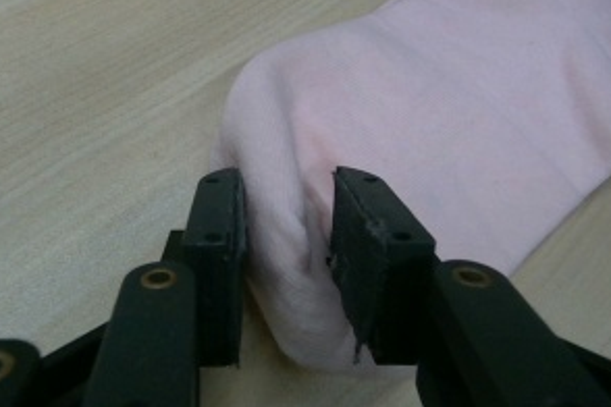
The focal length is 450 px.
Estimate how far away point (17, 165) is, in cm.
11.1
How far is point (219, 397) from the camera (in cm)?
9.8
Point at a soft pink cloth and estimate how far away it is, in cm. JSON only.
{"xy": [489, 94], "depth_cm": 12.9}
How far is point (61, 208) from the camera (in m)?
0.11
